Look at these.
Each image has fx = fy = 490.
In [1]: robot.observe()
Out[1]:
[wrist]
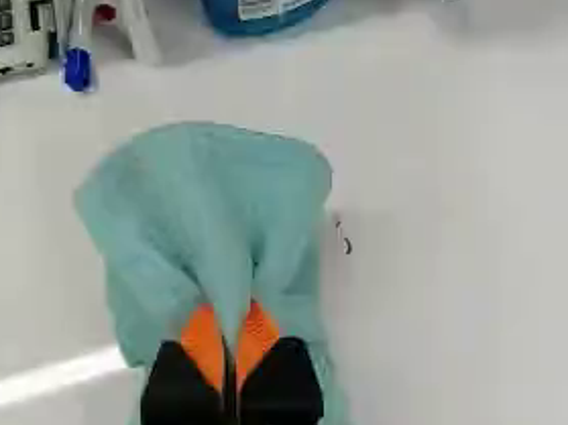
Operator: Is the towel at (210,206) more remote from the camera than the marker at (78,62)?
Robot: no
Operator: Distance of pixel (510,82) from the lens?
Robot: 35.9 cm
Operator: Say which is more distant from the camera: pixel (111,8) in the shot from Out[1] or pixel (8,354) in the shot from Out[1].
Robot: pixel (111,8) in the shot from Out[1]
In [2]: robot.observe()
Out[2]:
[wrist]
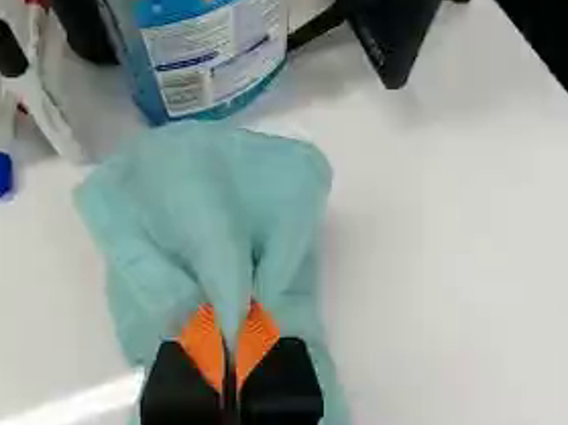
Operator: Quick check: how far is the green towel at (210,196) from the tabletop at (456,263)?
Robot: 17.9 cm
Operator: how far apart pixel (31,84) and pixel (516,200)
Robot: 29.1 cm
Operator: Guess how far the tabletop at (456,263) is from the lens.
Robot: 30.1 cm
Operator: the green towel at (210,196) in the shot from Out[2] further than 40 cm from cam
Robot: no
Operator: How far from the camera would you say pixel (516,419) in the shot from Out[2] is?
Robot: 26.4 cm
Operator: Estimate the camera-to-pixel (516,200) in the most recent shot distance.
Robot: 32.0 cm
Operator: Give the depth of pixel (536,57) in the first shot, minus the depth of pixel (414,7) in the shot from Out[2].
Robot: 12.0 cm
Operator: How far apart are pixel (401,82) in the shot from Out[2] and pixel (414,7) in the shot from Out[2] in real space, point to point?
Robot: 5.1 cm
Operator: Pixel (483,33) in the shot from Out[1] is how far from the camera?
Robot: 37.5 cm
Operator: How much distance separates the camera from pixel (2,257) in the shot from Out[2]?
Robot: 28.7 cm
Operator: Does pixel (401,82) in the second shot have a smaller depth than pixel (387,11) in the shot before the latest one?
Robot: yes
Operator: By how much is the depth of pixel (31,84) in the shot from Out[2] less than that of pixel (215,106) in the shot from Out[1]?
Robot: 9.6 cm
